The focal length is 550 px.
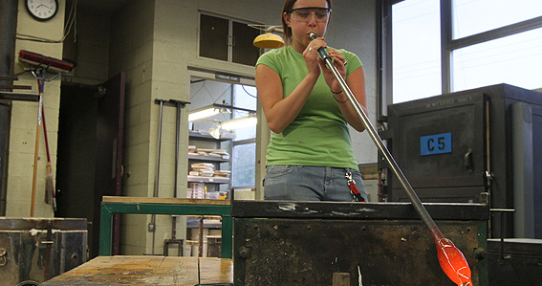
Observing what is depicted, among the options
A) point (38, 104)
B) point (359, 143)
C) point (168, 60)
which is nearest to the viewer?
point (38, 104)

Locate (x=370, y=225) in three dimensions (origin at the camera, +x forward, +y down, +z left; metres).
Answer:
(1.01, 0.15, -0.18)

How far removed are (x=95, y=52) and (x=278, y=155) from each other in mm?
6110

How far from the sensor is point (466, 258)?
103 centimetres

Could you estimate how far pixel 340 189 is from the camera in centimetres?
134

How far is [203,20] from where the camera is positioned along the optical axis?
628cm

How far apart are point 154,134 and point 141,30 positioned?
4.13 feet

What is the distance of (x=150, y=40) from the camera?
5.95 metres

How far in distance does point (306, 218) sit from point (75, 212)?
704 cm

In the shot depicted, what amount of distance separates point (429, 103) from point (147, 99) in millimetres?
3093

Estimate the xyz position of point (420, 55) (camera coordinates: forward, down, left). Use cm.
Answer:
(719, -115, -194)

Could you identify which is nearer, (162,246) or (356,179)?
(356,179)

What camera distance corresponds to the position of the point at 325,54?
1.24 m

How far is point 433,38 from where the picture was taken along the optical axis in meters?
7.03

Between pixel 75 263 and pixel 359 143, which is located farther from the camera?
pixel 359 143

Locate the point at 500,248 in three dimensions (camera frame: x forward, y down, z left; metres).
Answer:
(2.82, 0.53, -1.16)

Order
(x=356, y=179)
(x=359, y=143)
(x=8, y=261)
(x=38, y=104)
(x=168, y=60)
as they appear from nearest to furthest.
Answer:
(x=356, y=179)
(x=8, y=261)
(x=38, y=104)
(x=168, y=60)
(x=359, y=143)

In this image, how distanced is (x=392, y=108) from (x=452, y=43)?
2787 millimetres

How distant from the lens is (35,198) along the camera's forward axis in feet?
16.7

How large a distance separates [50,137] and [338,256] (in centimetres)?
481

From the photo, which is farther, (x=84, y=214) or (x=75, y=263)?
(x=84, y=214)

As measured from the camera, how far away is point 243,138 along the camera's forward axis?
34.0 feet

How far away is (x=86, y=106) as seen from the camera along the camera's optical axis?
7385mm
